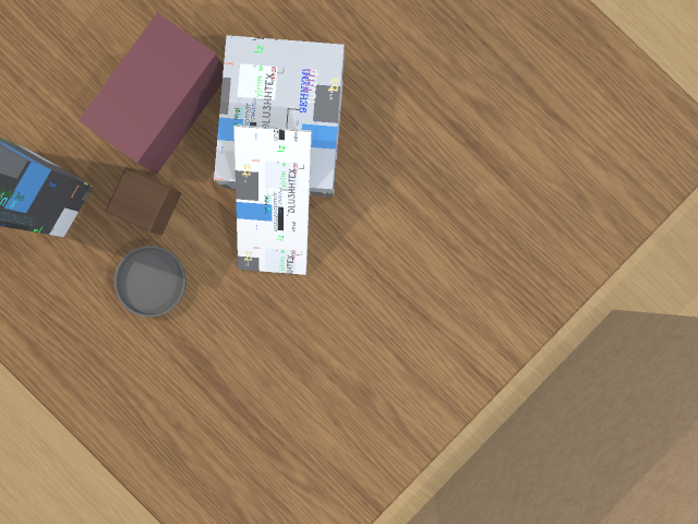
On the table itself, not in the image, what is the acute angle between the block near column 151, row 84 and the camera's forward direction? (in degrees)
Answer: ~37°
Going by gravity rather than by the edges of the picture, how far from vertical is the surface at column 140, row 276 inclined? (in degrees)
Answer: ~90°
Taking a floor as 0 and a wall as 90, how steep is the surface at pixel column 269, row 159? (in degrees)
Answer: ~36°
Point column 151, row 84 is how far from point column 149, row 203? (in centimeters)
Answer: ~8 centimeters
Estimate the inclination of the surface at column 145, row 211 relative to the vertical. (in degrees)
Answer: ~90°
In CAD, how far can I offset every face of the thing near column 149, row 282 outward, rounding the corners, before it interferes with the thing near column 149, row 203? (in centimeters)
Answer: ~1 centimeter
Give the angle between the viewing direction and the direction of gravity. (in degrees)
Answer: ~2°
